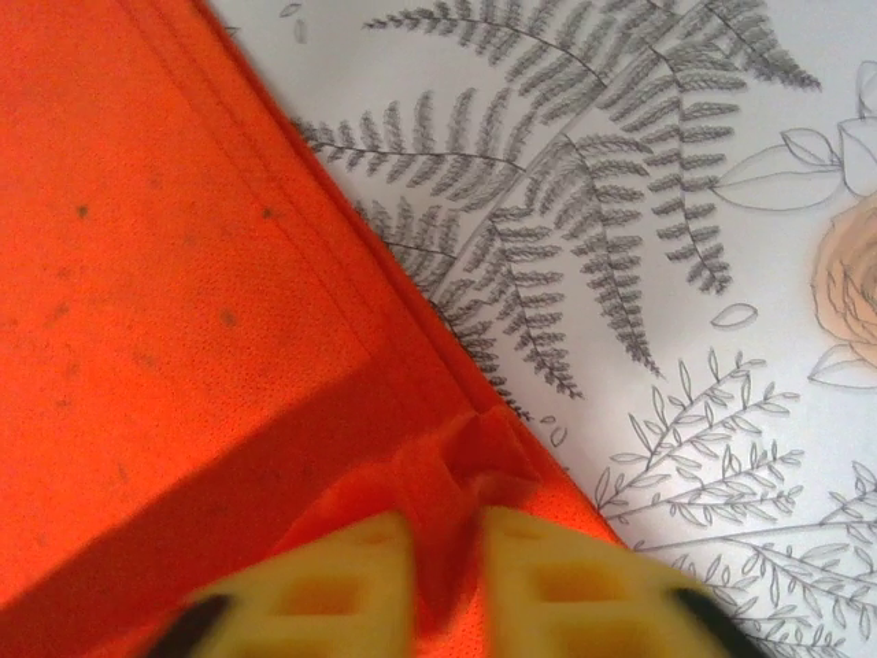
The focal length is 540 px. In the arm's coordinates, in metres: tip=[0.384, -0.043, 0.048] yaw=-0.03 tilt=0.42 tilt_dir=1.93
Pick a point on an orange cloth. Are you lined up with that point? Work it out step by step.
Orange cloth: pixel (224, 359)
Spot straight below the gripper: (449, 532)
Offset right in the picture ~ -0.061 m
Offset up in the picture ~ 0.026 m
Picture right, in the arm's axes = (cos(yaw), sin(yaw)) = (cos(-0.03), sin(-0.03)) = (1.000, -0.030)
Picture up, in the arm's axes = (-sin(yaw), cos(yaw)) = (0.030, 1.000)
Move = offset right * picture right + offset up * picture up = -0.061 * (1.000, -0.030) + 0.026 * (0.030, 1.000) = (-0.060, 0.028) m
Target = tip + move = (0.384, -0.043) + (-0.060, 0.028) = (0.324, -0.015) m
Distance to move = sqrt((-0.060)**2 + 0.028**2) = 0.066 m
Lined up (within 0.02 m)? 0.066 >= 0.02, so no
